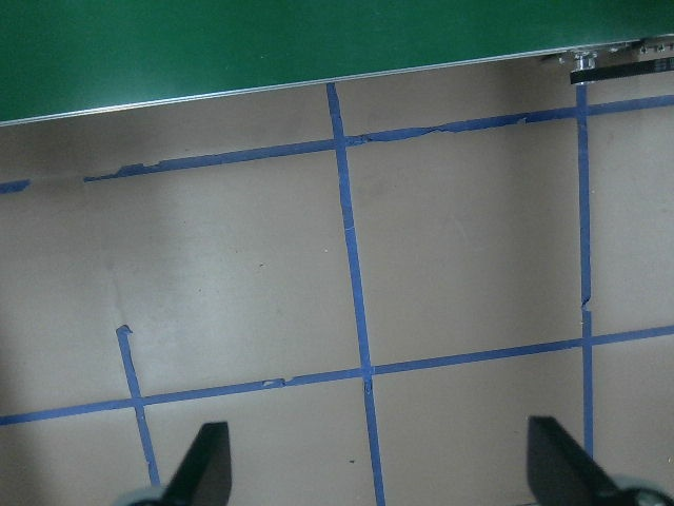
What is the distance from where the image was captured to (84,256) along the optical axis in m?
0.487

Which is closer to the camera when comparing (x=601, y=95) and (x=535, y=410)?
(x=601, y=95)

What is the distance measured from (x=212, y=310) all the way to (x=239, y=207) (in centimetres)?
11.2

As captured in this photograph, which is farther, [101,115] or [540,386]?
[540,386]

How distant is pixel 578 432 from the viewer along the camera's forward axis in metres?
0.547

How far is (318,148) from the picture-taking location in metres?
0.474

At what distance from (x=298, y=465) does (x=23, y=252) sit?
36.4 centimetres

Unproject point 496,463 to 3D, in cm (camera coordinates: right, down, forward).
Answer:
(17.6, 23.9, 55.1)

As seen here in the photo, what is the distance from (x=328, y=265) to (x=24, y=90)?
0.299 m

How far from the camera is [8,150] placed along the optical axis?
46.3 cm

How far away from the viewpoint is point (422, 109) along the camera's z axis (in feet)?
1.541

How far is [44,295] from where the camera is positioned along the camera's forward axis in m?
0.494

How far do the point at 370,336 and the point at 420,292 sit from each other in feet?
0.233

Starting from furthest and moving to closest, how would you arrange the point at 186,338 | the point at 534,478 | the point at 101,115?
the point at 186,338
the point at 101,115
the point at 534,478

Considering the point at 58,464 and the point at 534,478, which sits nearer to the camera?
the point at 534,478

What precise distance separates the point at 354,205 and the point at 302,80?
0.139 meters

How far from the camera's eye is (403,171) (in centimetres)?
48.1

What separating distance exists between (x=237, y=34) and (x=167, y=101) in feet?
0.252

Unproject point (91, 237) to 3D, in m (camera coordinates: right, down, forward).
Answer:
(-0.249, -0.014, 0.483)

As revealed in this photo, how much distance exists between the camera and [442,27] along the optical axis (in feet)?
1.271

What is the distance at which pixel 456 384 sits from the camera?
530 millimetres

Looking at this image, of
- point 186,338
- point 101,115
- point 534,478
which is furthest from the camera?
point 186,338

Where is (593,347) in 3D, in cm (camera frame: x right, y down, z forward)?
(27.3, 10.3, 52.7)
